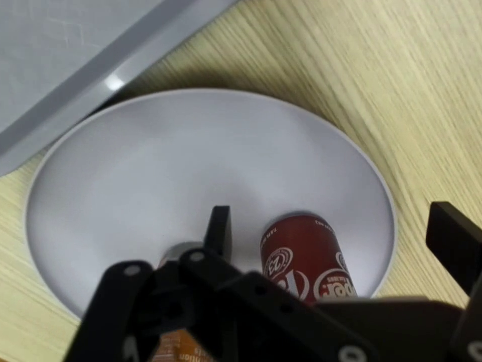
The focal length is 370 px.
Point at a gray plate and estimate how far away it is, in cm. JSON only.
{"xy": [185, 151], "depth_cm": 23.5}
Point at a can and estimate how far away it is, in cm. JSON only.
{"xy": [300, 254], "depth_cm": 22.9}
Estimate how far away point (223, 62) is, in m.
0.21
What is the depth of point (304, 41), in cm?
20.4
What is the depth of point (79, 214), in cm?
25.6
